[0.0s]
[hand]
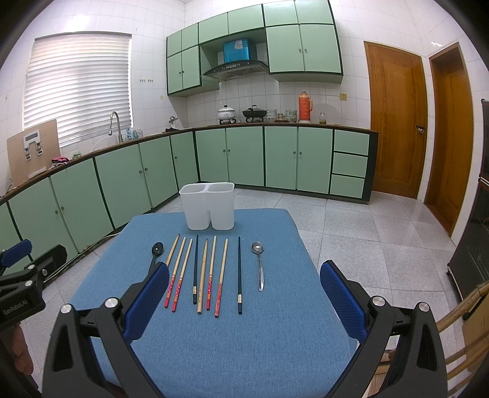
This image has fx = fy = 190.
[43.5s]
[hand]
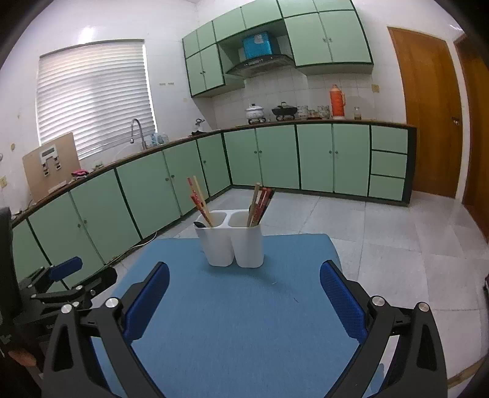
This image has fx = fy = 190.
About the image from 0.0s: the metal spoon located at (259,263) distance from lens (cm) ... 40.7
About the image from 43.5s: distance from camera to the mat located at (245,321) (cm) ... 30.2
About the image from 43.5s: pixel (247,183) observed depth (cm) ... 234.3
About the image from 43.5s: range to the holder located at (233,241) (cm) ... 40.5
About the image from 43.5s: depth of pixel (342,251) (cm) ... 109.0
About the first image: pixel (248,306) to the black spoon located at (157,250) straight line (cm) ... 28.3
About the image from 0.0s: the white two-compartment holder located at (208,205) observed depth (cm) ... 51.4
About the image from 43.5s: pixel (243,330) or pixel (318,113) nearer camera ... pixel (243,330)
